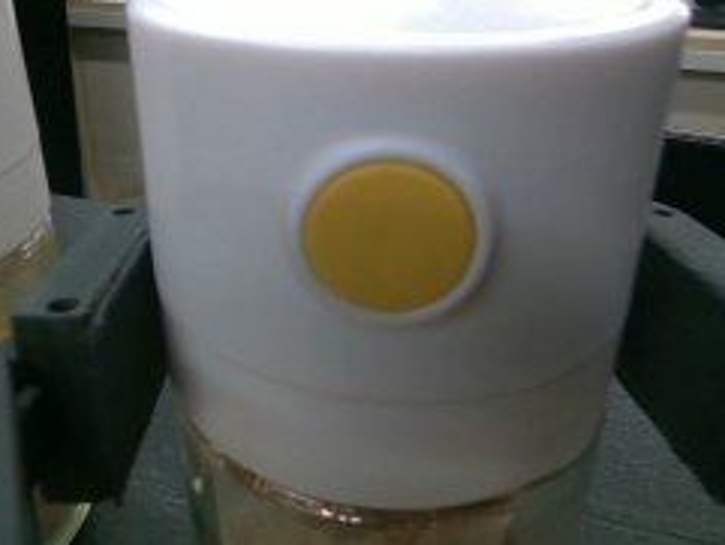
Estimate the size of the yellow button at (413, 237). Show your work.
Physical size ≈ 1.4 cm
Edges: (305, 237), (473, 237)
Size in pixels = 473 - 305 = 168 px
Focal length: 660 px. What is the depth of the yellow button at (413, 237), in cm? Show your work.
Depth = focal length * physical size / size in pixels = 660 * 1.4 / 168 = 5.5 cm
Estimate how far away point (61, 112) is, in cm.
138.2
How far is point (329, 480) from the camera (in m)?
0.068
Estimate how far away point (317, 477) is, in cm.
6.8
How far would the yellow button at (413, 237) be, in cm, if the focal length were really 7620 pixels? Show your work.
Depth = focal length * physical size / size in pixels = 7620 * 1.4 / 168 = 63.5 cm
